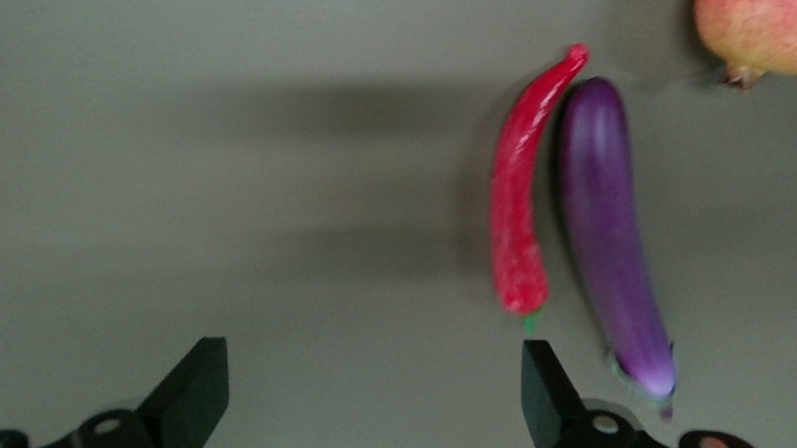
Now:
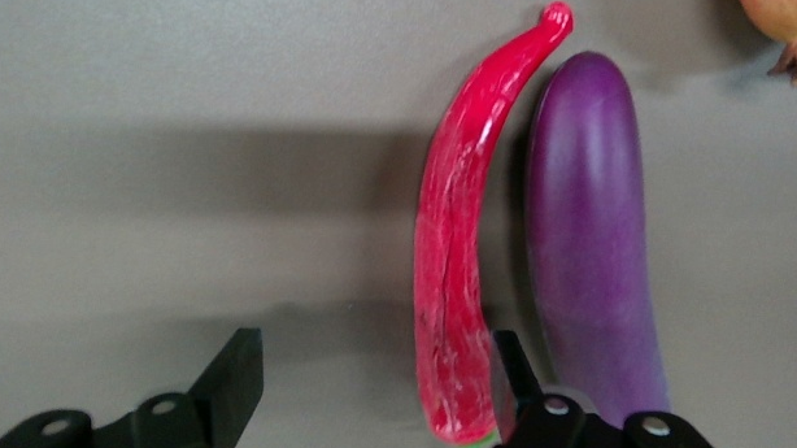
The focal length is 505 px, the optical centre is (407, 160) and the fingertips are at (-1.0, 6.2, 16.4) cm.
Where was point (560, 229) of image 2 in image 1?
[579, 185]
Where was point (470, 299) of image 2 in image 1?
[526, 227]
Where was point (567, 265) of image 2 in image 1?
[585, 205]
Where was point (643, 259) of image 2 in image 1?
[631, 201]
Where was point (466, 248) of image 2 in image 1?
[523, 197]
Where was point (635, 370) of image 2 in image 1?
[628, 265]
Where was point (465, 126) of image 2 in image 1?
[520, 126]
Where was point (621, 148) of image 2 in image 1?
[616, 138]
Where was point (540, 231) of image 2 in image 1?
[567, 186]
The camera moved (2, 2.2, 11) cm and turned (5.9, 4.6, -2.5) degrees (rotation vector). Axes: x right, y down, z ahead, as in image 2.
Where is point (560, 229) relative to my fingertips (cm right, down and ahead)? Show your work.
Same point in image 1: (579, 185)
Lens distortion: small
With the camera's turn undone = (579, 185) rotated by (-5.9, -4.6, 2.5) degrees = (534, 243)
Shift in x = 534 - 560 = -26 px
Pixels from centre = 534 - 407 = 127 px
Depth = (focal length × move right - pixels from centre × move ahead) / shift = (505 × 2 - 127 × 11) / (-26) = (1010 - 1397) / (-26) = -387 / (-26) = 14.9 cm
Right of the camera = (x - centre x) × depth / focal length = (560 - 407) × 14.9 / 505 = 4.5 cm
Down from the camera = (y - centre y) × depth / focal length = (229 - 160) × 14.9 / 505 = 2.0 cm
Offset = (right, down, depth) - fingertips = (4.5, 2.0, 14.9) - (-1.0, 6.2, 16.4) = (5.5, -4.2, -1.5) cm
Between the fingers? no
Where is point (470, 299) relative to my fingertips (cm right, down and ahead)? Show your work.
Same point in image 1: (526, 227)
Lens distortion: small, but there's too little parallax to triangulate reliably
Depth by eye ≈ 16.8 cm
Right of the camera = (x - centre x) × depth / focal length = (470 - 407) × 16.8 / 505 = 2.1 cm
Down from the camera = (y - centre y) × depth / focal length = (299 - 160) × 16.8 / 505 = 4.6 cm
Offset = (right, down, depth) - fingertips = (2.1, 4.6, 16.8) - (-1.0, 6.2, 16.4) = (3.1, -1.6, 0.4) cm
Between the fingers? maybe
